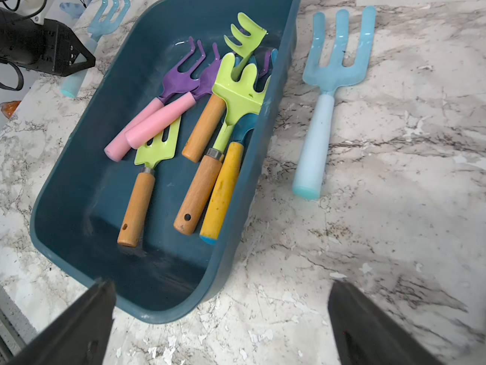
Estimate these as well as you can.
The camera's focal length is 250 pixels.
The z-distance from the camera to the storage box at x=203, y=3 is 34.7 cm.
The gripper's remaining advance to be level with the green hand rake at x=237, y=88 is 22.1 cm.
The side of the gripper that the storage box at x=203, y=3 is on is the left.
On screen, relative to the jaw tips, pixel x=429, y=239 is higher.
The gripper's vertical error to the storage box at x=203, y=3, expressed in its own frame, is 10.8 cm up.
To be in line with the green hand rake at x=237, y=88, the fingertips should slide 2.3 cm to the right.
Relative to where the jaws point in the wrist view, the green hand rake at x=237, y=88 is 2.5 cm up.
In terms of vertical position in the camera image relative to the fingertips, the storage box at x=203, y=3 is further up.
